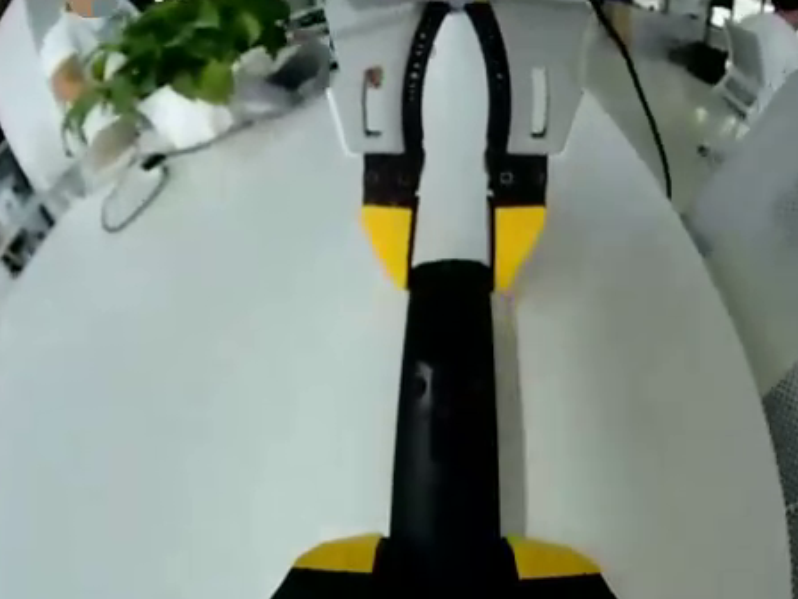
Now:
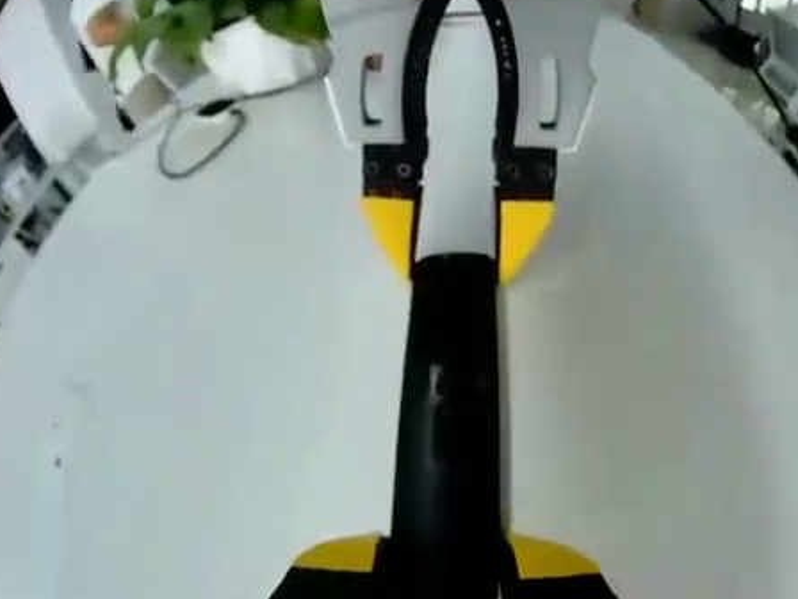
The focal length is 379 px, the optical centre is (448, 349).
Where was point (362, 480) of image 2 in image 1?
[152, 458]
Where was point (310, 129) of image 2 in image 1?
[203, 189]
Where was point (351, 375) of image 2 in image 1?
[162, 388]
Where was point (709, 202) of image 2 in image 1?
hidden
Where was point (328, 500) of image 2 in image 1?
[136, 470]
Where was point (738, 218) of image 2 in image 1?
hidden
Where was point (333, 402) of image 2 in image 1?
[150, 406]
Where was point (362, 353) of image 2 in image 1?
[170, 373]
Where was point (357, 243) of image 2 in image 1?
[190, 291]
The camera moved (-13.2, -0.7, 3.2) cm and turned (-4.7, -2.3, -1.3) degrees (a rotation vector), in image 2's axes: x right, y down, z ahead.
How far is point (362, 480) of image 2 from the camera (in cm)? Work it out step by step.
Match in image 1: (152, 458)
Lens distortion: too large to triangulate
Estimated depth ~ 14.2 cm
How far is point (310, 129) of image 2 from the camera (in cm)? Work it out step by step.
Match in image 1: (203, 189)
Lens distortion: too large to triangulate
Estimated depth ~ 30.1 cm
